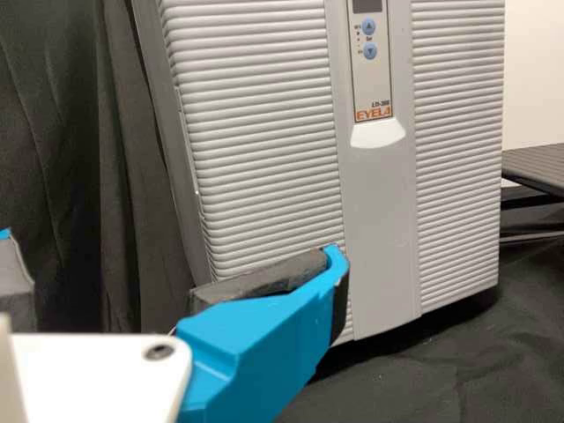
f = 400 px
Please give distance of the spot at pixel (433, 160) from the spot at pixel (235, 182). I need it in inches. 7.4 inches.
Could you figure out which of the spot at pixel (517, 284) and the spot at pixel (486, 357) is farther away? The spot at pixel (517, 284).
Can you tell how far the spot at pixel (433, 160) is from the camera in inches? 14.7 inches.
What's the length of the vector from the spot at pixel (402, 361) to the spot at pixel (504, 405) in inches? 3.6 inches.
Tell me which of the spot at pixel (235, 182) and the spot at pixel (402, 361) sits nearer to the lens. The spot at pixel (235, 182).
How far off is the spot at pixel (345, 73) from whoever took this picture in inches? 12.9 inches.
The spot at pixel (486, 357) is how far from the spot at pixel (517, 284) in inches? 5.5 inches.
